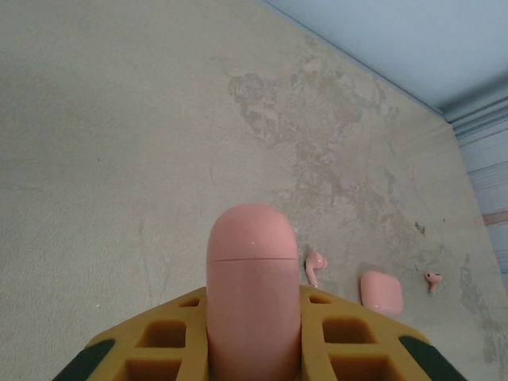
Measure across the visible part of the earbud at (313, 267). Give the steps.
Actual size ~ 2.5 cm
Edges: (308, 279), (320, 254)
Size in pixels = sqrt((320 - 308)**2 + (279 - 254)**2) = 28 px
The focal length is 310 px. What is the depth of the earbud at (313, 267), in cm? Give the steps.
Distance = focal length * actual size / size in pixels = 310 * 2.5 / 28 = 27.7 cm
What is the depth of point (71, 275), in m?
0.176
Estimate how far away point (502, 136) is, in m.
0.717
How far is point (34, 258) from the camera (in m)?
0.168
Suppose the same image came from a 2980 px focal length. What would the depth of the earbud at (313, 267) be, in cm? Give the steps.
Distance = focal length * actual size / size in pixels = 2980 * 2.5 / 28 = 266.1 cm
